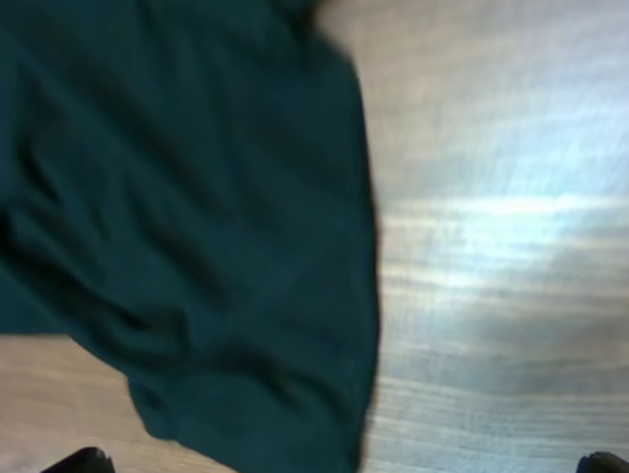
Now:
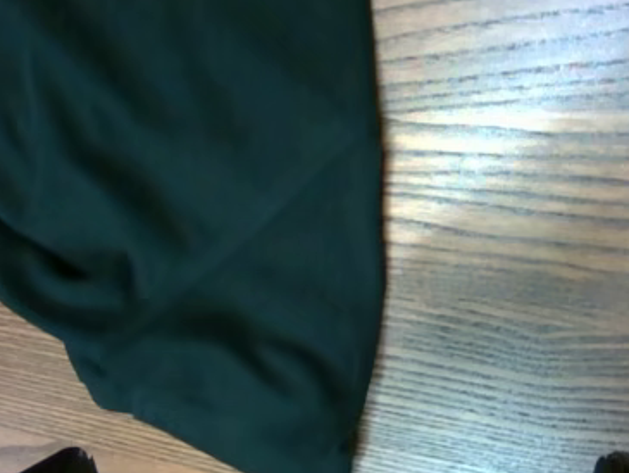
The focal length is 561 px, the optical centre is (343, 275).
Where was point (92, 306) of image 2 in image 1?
[153, 350]
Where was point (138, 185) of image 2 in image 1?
[194, 258]
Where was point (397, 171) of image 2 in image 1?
[387, 243]
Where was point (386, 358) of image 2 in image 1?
[381, 386]
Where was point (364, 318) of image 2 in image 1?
[363, 354]
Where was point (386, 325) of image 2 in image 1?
[381, 360]
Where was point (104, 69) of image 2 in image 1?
[173, 175]
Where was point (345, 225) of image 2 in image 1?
[348, 283]
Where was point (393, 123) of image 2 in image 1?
[383, 210]
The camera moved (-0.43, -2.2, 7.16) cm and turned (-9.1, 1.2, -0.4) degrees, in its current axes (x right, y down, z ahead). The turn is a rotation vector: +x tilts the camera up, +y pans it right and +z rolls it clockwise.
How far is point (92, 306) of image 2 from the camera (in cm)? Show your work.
In image 1: (153, 350)
Lens distortion: small
With the camera's turn undone = (153, 350) rotated by (9.1, -1.2, 0.4) degrees = (141, 259)
Shift in x = 141 − 92 = 49 px
Pixels from centre = 141 − 343 = -202 px
Depth = (focal length × move right − pixels from centre × move ahead) ÷ shift = (561 × (-0.43) − (-202) × 7.16) ÷ 49 = (-241.23 − (-1446.32)) ÷ 49 = 1205.09 ÷ 49 = 24.6 cm
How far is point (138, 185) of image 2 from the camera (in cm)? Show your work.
In image 1: (194, 258)
Lens distortion: small
With the camera's turn undone = (194, 258) rotated by (9.1, -1.2, 0.4) degrees = (179, 166)
Shift in x = 179 − 138 = 41 px
Pixels from centre = 179 − 343 = -164 px
Depth = (focal length × move right − pixels from centre × move ahead) ÷ shift = (561 × (-0.43) − (-164) × 7.16) ÷ 41 = (-241.23 − (-1174.24)) ÷ 41 = 933.01 ÷ 41 = 22.8 cm
